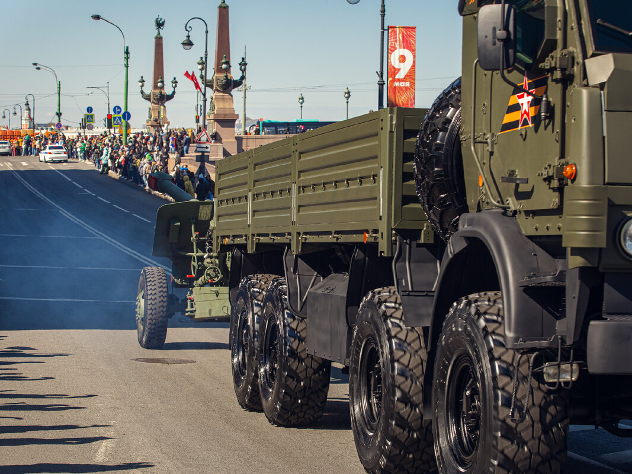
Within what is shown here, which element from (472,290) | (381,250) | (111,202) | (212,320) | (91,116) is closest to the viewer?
(472,290)

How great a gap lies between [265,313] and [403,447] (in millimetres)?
3355

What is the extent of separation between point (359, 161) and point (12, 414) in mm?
4340

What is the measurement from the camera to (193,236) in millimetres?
14966

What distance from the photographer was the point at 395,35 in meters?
19.6

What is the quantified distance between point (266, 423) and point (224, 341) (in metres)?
7.00

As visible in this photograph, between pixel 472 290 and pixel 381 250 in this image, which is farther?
pixel 381 250

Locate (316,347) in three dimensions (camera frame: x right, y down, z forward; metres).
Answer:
(0.00, 0.96, 7.86)

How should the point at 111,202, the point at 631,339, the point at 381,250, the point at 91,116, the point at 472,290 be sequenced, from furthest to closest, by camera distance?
the point at 91,116, the point at 111,202, the point at 381,250, the point at 472,290, the point at 631,339

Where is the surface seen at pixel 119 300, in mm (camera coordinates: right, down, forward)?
(-4936, 1583, 22808)

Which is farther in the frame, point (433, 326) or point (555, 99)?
point (433, 326)

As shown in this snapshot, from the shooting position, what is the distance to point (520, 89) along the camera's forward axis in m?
4.83

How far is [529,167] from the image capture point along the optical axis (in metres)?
4.74

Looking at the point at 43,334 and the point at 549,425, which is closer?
the point at 549,425

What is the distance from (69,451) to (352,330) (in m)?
2.44

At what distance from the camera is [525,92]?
4720 millimetres

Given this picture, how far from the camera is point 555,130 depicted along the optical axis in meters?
4.43

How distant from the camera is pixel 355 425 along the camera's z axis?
22.2 feet

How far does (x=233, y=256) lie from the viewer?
11.6 m

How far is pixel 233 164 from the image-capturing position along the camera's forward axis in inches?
450

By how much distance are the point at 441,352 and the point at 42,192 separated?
1972 inches

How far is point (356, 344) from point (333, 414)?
8.61ft

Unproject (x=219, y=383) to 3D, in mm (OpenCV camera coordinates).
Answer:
(-1185, 1792, 11151)
